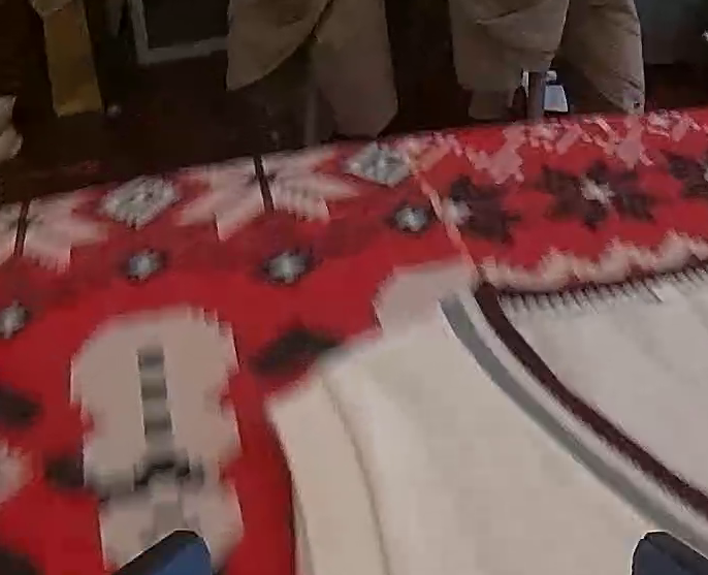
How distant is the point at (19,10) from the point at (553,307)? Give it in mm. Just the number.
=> 1394
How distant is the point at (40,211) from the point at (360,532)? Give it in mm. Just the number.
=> 258
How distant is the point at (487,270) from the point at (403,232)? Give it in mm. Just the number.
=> 47
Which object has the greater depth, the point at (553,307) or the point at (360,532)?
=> point at (553,307)
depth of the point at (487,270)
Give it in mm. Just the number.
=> 342
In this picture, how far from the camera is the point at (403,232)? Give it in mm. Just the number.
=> 364
